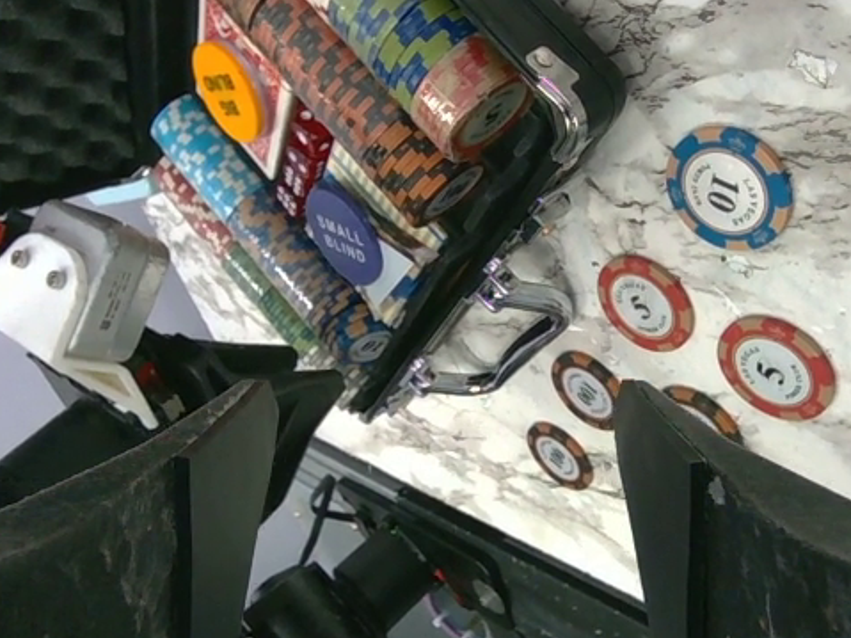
<question>I need to line up with the orange button seen at (230, 91). How far sideways, in mm?</question>
<answer>Left 106 mm.</answer>
<question>whats the distance to the silver handle seen at (510, 338) from the gripper fingers
Answer in mm.</question>
<answer>213 mm.</answer>
<question>How far does the hand have to reach forward to get level with the orange button seen at (230, 91), in mm?</question>
<answer>216 mm.</answer>
